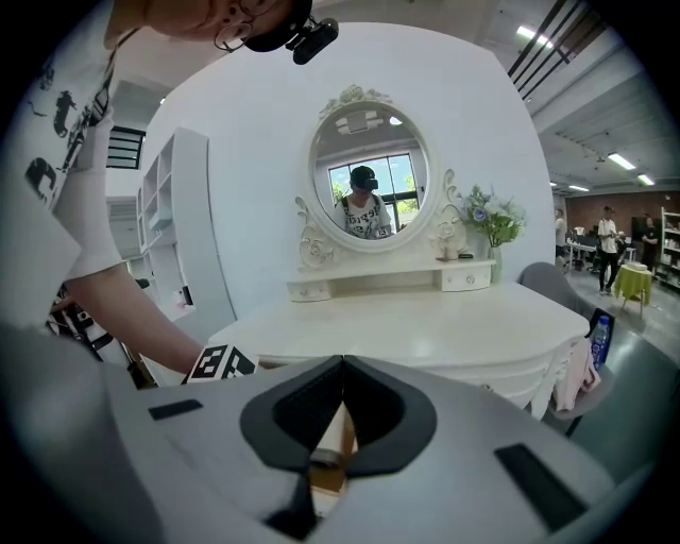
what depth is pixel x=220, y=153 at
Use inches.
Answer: Maybe 28.3 in.
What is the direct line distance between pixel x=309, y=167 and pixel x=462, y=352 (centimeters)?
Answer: It's about 74.7 cm.
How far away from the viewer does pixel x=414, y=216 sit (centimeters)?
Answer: Close to 54.3 cm.
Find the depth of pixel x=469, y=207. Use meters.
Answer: I'd estimate 0.410 m.
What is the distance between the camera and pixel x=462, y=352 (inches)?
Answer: Around 8.7 in.
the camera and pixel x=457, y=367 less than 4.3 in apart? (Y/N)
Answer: N
